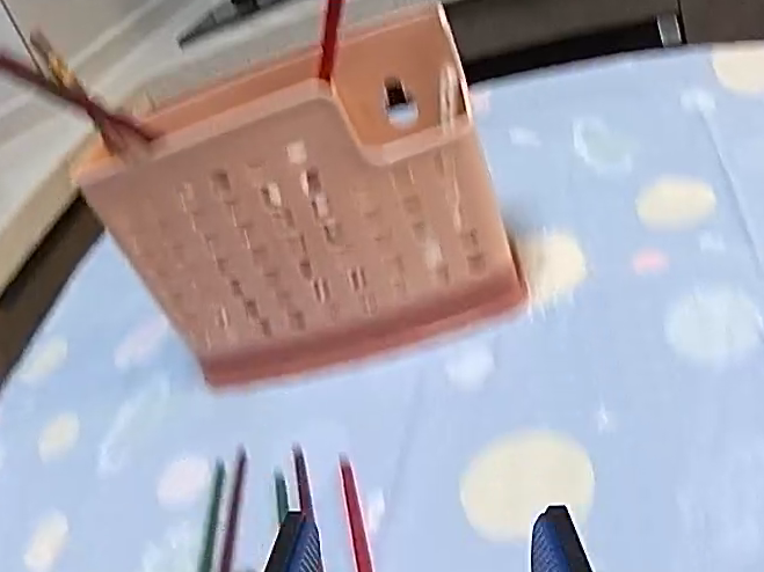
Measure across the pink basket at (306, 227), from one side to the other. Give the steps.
Actual span ~ 15.7 cm
Edge pixels: (250, 70), (347, 361)
Apparent span = sqrt((347 - 250)**2 + (361 - 70)**2) = 307 px
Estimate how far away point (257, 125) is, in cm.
28.2
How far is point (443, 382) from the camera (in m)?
0.341
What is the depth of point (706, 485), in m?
0.253
